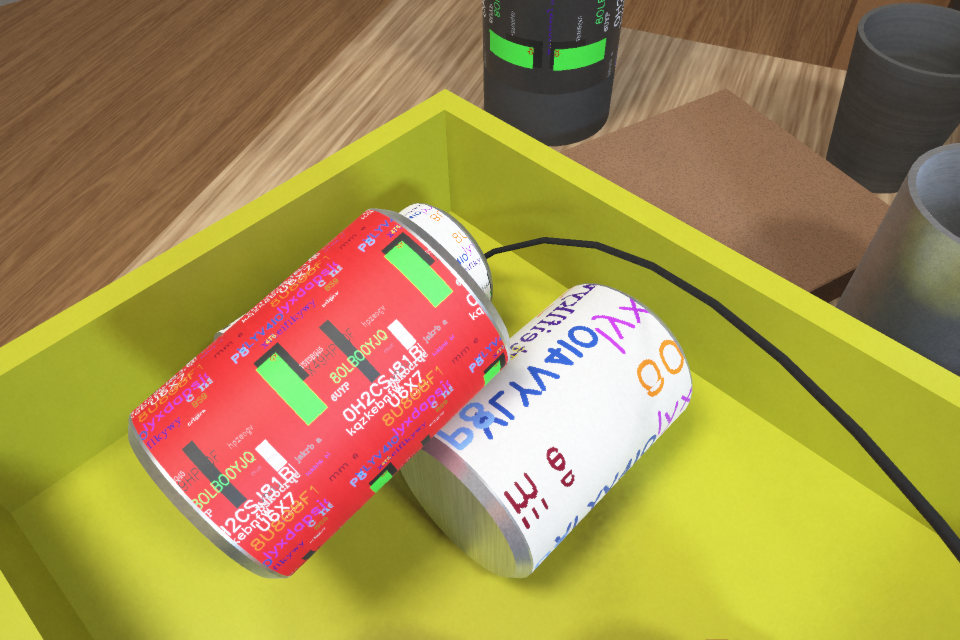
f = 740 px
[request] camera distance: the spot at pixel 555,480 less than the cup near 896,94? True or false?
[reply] True.
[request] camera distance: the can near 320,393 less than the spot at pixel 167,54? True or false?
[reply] True.
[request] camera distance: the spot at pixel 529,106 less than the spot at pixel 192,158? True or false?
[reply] True.
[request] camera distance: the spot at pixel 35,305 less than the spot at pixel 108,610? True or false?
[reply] False.
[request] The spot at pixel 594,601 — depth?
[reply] The depth is 30.1 cm.
